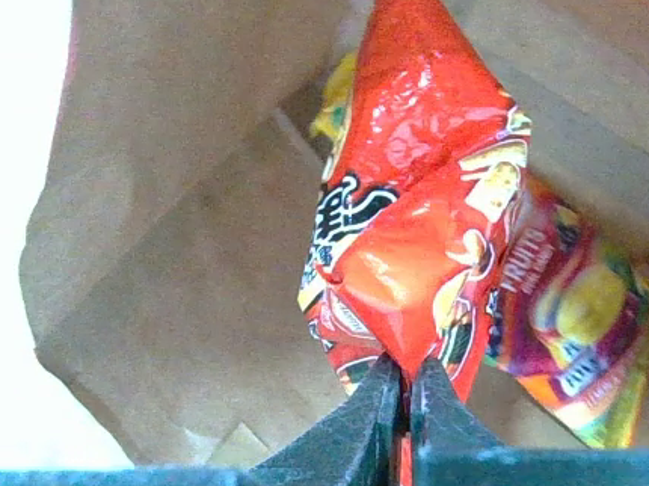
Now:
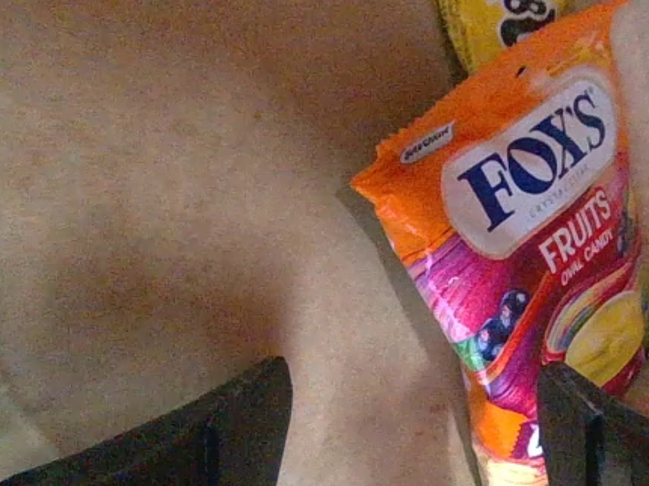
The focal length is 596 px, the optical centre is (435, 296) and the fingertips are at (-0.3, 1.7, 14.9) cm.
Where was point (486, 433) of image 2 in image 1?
[537, 399]
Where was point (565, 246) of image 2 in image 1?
[515, 273]
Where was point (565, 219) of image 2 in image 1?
[506, 260]
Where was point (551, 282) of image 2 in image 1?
[516, 296]
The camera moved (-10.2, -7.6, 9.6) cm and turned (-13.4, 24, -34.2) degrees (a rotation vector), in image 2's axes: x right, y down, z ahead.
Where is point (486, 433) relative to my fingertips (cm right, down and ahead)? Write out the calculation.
Match in image 1: (537, 399)
Lens distortion: small
With the camera's turn undone = (537, 399) rotated by (13.4, -24, 34.2) degrees = (261, 231)
Disparity in x = 261 - 486 = -225 px
Pixels from centre = 261 - 435 = -174 px
Depth = (focal length * move right - pixels from centre * move ahead) / disparity = (596 * (-10.2) - (-174) * 9.6) / (-225) = (-6079.2 - (-1670.4)) / (-225) = -4408.8 / (-225) = 19.6 cm
Right of the camera = (x - centre x) * depth / focal length = (486 - 435) * 19.6 / 596 = 1.7 cm
Down from the camera = (y - centre y) * depth / focal length = (433 - 296) * 19.6 / 596 = 4.5 cm
From the fingertips = (right, down, depth) - fingertips = (1.7, 4.5, 19.6) - (-0.3, 1.7, 14.9) = (2.0, 2.8, 4.7) cm
Between the fingers? no
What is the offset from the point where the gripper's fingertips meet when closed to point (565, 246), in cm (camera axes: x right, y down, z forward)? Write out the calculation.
Match in image 1: (515, 273)
Lens distortion: small
With the camera's turn undone = (515, 273) rotated by (13.4, -24, 34.2) degrees = (316, 110)
Disparity in x = 316 - 565 = -249 px
Pixels from centre = 316 - 435 = -119 px
Depth = (focal length * move right - pixels from centre * move ahead) / disparity = (596 * (-10.2) - (-119) * 9.6) / (-249) = (-6079.2 - (-1142.4)) / (-249) = -4936.8 / (-249) = 19.8 cm
Right of the camera = (x - centre x) * depth / focal length = (565 - 435) * 19.8 / 596 = 4.3 cm
Down from the camera = (y - centre y) * depth / focal length = (246 - 296) * 19.8 / 596 = -1.7 cm
From the fingertips = (right, down, depth) - fingertips = (4.3, -1.7, 19.8) - (-0.3, 1.7, 14.9) = (4.6, -3.4, 4.9) cm
Between the fingers? no
